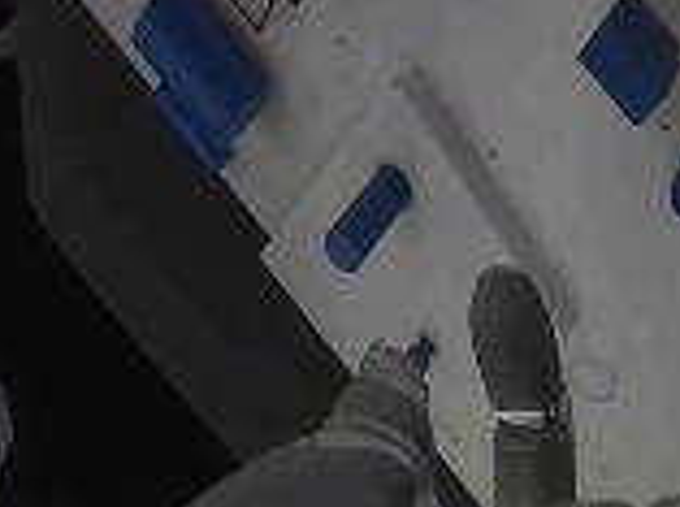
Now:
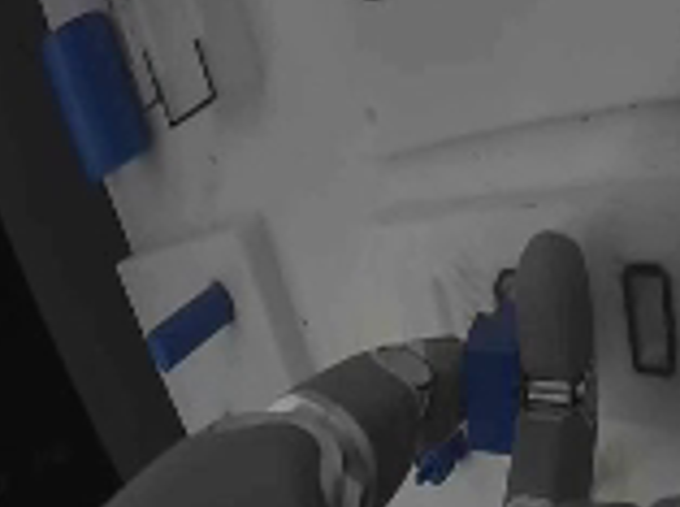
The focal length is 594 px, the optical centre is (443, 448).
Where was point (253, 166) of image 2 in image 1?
[393, 7]
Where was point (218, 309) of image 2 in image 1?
[390, 193]
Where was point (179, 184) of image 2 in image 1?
[310, 98]
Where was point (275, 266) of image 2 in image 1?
[441, 107]
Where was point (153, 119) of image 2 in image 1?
[266, 42]
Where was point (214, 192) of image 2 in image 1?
[354, 79]
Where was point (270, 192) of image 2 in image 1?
[421, 21]
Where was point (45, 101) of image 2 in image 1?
[142, 151]
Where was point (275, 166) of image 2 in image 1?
out of view
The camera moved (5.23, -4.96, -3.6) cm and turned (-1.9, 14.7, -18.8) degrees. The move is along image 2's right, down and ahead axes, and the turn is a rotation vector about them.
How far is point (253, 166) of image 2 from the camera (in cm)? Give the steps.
Same point in image 1: (393, 7)
Lens distortion: too large to triangulate
Depth ~ 21.4 cm
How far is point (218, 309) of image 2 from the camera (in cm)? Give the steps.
Same point in image 1: (390, 193)
Lens distortion: too large to triangulate
Depth ~ 24.2 cm
